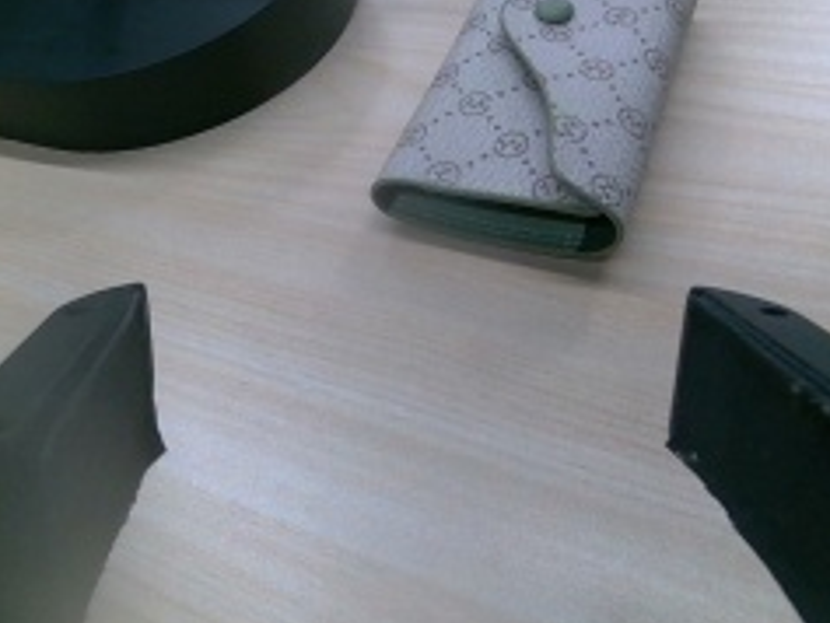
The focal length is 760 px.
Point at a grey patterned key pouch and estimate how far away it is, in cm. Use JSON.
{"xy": [513, 169], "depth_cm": 18.5}
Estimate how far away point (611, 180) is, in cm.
17.3
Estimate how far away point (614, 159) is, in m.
0.177
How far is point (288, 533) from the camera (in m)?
0.162
